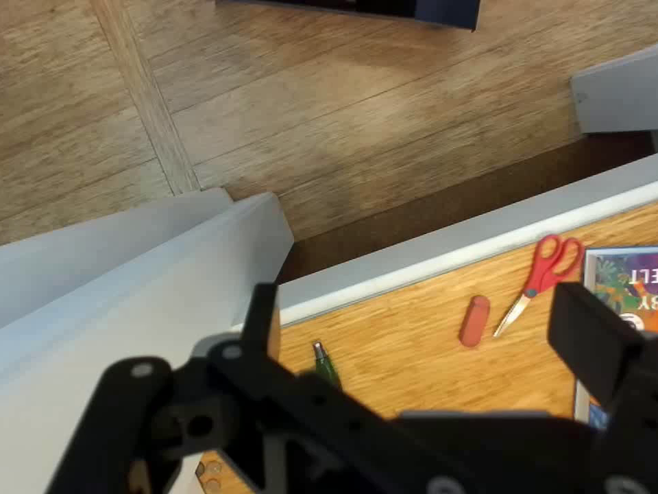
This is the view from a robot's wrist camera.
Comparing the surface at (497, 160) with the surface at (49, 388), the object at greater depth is the surface at (497, 160).
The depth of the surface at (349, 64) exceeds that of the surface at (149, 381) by 112.3 cm.
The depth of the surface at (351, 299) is 57.4 cm.
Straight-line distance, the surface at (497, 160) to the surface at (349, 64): 43.7 cm.
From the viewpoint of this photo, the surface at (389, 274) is 56.5 cm away.
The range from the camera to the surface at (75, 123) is 127.9 cm.
